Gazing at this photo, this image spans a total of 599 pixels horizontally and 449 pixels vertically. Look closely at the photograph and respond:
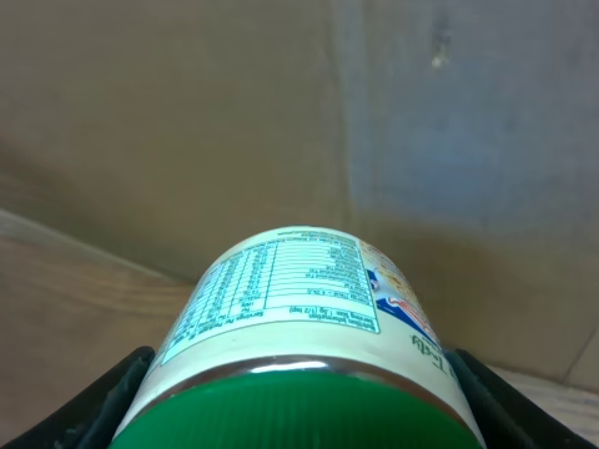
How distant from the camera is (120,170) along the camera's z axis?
0.34 m

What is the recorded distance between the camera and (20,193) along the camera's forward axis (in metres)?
0.47

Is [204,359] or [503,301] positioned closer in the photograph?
[204,359]

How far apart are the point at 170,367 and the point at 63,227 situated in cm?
47.7

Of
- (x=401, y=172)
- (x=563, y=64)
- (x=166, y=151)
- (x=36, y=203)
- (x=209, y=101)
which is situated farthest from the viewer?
(x=36, y=203)

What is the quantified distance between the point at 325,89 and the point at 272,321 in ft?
0.49

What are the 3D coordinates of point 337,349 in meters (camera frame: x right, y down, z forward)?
(0.006, 0.020, 0.065)

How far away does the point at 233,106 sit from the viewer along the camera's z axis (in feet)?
0.75

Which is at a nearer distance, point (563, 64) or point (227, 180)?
point (563, 64)

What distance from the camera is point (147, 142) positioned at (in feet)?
0.96

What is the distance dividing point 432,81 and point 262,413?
155 mm

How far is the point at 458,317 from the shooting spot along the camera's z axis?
27.2cm

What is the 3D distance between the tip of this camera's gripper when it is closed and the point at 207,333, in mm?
32

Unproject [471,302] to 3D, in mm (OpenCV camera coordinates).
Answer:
(111, 50, 257)

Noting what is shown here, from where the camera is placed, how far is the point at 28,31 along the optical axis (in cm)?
26.5

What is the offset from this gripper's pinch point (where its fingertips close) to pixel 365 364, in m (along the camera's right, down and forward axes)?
(0.007, -0.012, -0.032)

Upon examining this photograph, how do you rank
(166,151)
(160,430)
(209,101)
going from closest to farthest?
(160,430) → (209,101) → (166,151)

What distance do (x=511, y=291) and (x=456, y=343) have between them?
76mm

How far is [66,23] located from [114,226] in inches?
8.60

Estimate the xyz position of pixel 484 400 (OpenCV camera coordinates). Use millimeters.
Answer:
(33, 31, 71)

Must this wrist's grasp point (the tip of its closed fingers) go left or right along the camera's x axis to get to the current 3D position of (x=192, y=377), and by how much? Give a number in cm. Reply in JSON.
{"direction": "left", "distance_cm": 2.0}

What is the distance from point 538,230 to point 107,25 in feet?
0.84

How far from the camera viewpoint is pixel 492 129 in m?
0.17

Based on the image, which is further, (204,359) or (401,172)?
(401,172)

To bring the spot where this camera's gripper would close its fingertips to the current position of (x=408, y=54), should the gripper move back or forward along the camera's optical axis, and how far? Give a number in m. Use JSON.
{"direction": "forward", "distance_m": 0.070}

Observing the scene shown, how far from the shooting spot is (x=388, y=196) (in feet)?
0.74

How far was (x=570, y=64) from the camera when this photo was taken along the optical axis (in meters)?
0.14
